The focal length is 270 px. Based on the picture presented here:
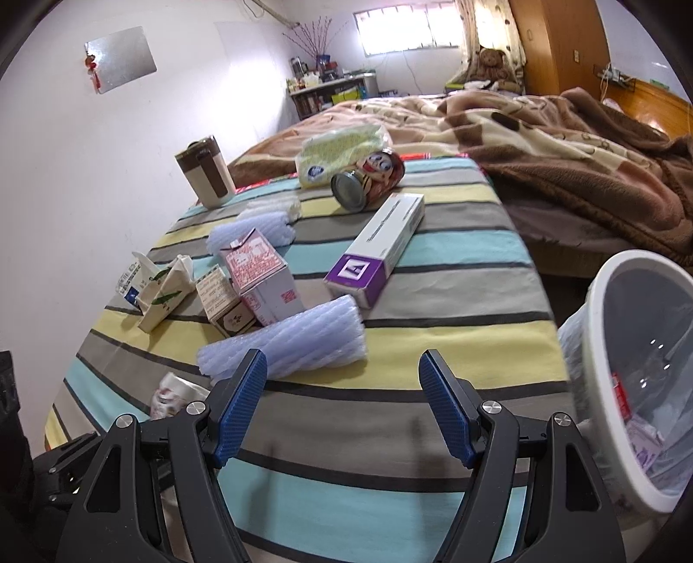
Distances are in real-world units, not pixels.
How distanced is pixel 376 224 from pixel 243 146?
177.0 centimetres

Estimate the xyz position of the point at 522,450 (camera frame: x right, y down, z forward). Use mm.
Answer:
(59, 52, 59)

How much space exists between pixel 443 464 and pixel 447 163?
37.1 centimetres

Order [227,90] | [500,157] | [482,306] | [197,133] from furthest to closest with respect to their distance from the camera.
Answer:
[227,90] > [197,133] > [500,157] > [482,306]

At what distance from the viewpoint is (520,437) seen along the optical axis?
0.060m

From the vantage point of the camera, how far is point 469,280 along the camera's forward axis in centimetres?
18.0

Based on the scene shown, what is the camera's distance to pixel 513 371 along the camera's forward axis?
0.409 feet

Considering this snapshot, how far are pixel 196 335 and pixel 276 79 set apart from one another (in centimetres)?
241.8

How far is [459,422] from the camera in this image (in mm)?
71

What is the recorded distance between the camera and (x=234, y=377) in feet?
0.301

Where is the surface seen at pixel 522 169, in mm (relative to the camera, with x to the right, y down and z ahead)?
(317, -206, 351)

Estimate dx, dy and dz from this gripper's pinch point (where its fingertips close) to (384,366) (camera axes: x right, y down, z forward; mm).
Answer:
(26, 11, 25)

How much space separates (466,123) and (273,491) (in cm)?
76.9

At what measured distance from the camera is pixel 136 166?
35.67 inches

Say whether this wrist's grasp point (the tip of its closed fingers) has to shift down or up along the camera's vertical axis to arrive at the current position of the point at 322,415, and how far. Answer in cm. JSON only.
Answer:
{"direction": "down", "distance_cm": 3.7}

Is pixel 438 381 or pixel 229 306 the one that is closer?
pixel 438 381

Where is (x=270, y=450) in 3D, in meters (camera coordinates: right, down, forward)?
(-0.040, 0.095, 0.130)

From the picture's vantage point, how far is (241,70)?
136.3 centimetres

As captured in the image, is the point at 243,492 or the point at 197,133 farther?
the point at 197,133

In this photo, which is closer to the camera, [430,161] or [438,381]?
[438,381]

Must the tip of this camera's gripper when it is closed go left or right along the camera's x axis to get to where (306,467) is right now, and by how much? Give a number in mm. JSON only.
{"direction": "left", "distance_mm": 19}

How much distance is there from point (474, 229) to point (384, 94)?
8.354ft

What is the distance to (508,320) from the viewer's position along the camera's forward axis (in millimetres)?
148

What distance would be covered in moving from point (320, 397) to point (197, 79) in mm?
1836

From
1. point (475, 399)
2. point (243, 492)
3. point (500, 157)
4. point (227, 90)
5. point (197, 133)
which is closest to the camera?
point (475, 399)

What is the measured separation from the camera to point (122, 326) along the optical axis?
10.52 inches

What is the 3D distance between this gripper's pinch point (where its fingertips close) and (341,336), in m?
0.026
